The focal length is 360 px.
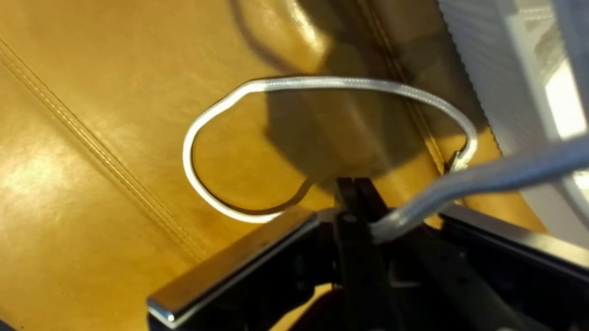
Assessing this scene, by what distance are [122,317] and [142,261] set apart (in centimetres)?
7.9

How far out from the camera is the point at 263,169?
264 mm

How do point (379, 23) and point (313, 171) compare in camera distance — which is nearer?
point (379, 23)

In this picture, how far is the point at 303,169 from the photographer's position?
262mm

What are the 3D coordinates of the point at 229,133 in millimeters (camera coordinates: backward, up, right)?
(-253, 22, -45)

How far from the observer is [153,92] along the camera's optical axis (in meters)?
0.244

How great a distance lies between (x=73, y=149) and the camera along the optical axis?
0.888ft

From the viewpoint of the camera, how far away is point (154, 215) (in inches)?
11.57

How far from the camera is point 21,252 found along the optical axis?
321mm

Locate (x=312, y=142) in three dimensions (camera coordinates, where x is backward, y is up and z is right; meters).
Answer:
(-0.252, 0.016, 0.012)

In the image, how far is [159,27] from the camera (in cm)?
22.4

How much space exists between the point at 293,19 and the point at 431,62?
87 mm

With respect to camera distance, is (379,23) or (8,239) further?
(8,239)

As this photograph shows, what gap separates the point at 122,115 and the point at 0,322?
0.930 ft

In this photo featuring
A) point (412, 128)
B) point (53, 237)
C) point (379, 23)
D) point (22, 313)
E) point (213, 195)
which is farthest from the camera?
point (22, 313)

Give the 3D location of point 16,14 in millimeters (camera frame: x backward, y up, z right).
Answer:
(-228, 95, -174)

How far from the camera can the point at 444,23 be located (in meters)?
0.211

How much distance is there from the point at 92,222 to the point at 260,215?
5.66 inches

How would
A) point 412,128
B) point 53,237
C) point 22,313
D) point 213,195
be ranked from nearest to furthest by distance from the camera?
point 412,128, point 213,195, point 53,237, point 22,313

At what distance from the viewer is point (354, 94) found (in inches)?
9.24

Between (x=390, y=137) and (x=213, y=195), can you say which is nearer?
(x=390, y=137)

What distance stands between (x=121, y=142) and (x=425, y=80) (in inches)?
8.39

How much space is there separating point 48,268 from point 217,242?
0.164 meters
